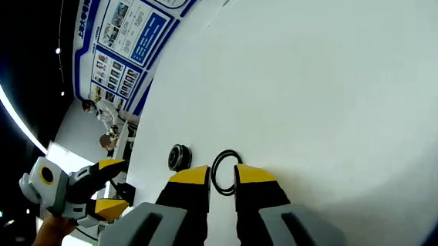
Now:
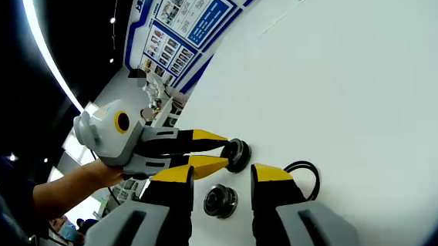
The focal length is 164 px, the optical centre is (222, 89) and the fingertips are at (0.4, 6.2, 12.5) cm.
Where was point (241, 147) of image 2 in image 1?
[181, 150]
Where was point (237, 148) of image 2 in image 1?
[178, 152]
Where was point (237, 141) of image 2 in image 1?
[178, 146]
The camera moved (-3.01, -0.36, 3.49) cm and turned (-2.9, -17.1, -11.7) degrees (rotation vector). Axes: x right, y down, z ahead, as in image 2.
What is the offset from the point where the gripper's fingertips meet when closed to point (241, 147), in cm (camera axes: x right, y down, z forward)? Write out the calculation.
Match in image 1: (181, 150)
Lens distortion: too large to triangulate
Depth by eye ~ 18.7 cm
Right of the camera ~ 2.3 cm
Down from the camera ~ 7.0 cm
Offset = (right, down, depth) - fingertips = (2.3, 7.0, 18.7) - (0.4, 6.2, 12.5) = (1.9, 0.8, 6.2) cm
Between the fingers? no
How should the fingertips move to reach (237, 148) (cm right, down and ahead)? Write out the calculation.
Match in image 1: (178, 152)
Lens distortion: too large to triangulate
Depth by eye ~ 19.0 cm
Right of the camera ~ 1.8 cm
Down from the camera ~ 7.2 cm
Offset = (right, down, depth) - fingertips = (1.8, 7.2, 19.0) - (0.4, 6.2, 12.5) = (1.4, 1.0, 6.5) cm
Between the fingers? no
